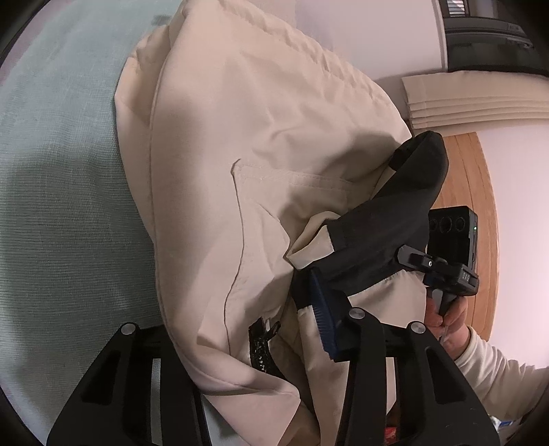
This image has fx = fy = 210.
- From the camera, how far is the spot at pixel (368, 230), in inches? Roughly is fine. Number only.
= 5
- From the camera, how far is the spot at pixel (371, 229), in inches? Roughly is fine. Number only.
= 5
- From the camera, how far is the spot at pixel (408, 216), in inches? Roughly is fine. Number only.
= 5
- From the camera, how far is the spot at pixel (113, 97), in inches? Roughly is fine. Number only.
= 3
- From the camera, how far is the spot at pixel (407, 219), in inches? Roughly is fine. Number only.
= 5
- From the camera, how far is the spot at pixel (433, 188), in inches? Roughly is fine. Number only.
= 5
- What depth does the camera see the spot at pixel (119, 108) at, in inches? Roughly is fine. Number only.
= 3
